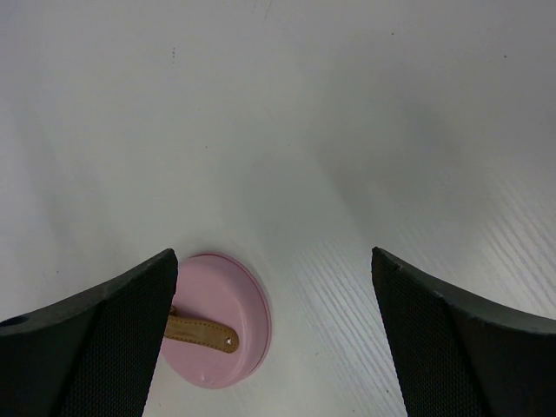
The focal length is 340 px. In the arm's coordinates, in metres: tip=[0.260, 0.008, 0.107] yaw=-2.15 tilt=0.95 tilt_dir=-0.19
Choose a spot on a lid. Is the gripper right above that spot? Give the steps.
Lid: at (218, 324)
Going straight down, the gripper lands at: (339, 237)
Error right in the image ≈ -0.085 m
Error up in the image ≈ -0.065 m
Image right, in the arm's axes = (cos(yaw), sin(yaw)) = (cos(-2.15), sin(-2.15)) = (-0.547, -0.837)
Image up, in the arm's axes = (-sin(yaw), cos(yaw)) = (0.837, -0.547)
Move = error right · image right + error up · image up = -0.085 · (-0.547, -0.837) + (-0.065) · (0.837, -0.547) = (-0.008, 0.107) m
New position = tip + move = (0.260, 0.008) + (-0.008, 0.107) = (0.252, 0.115) m
Length of the move = √((-0.008)² + 0.107²) = 0.107 m
Lined up (within 0.02 m)? 0.107 ≥ 0.02, so no
